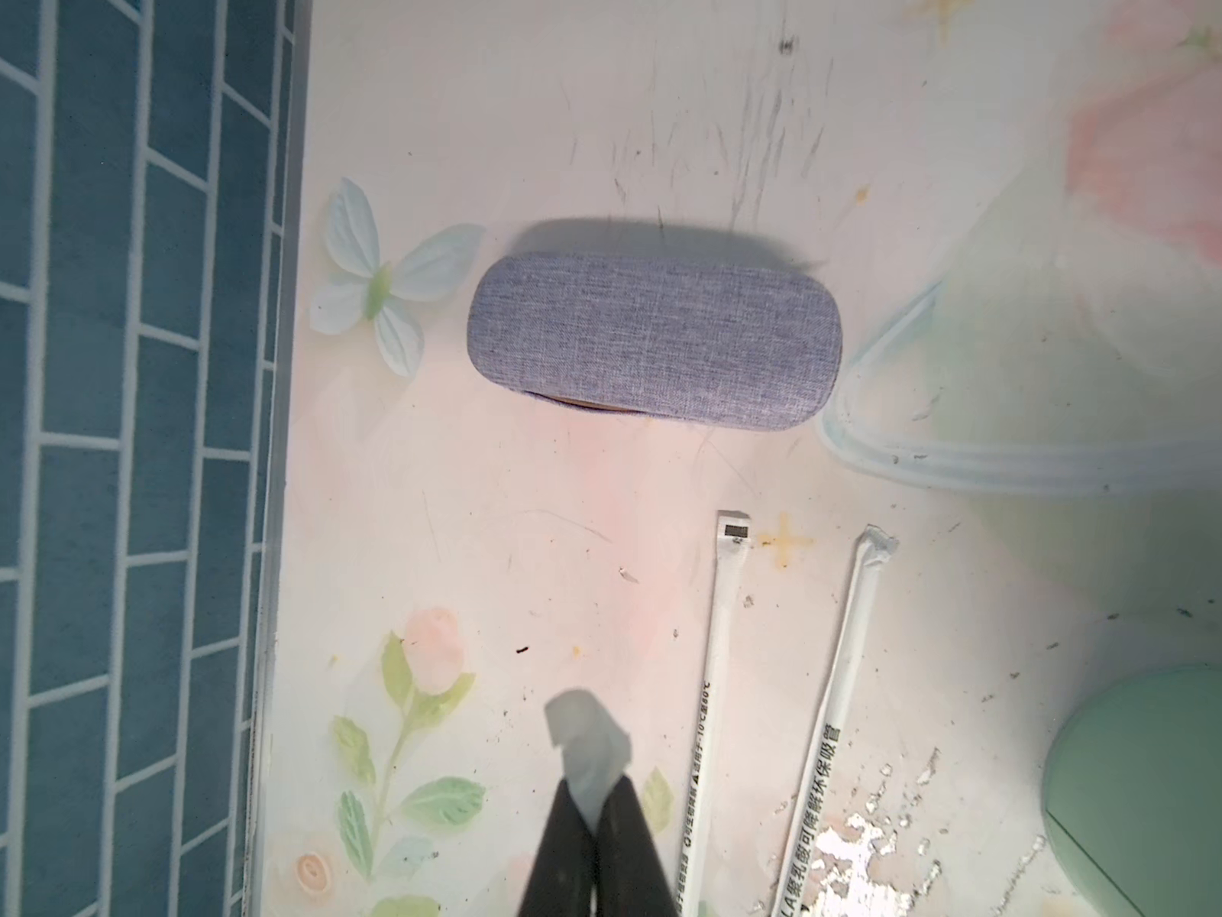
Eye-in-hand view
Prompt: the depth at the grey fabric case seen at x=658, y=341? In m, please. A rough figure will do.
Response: 0.21 m

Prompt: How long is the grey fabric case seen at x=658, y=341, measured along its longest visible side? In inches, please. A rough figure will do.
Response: 6 in

